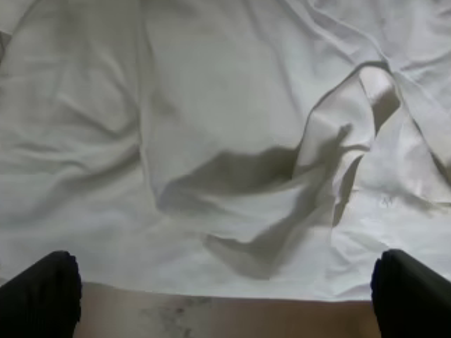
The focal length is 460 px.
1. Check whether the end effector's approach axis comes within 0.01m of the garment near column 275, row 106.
no
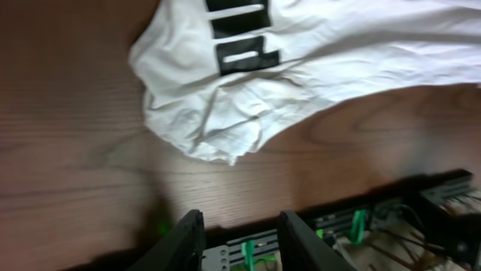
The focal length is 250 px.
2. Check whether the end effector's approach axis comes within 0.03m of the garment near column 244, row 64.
yes
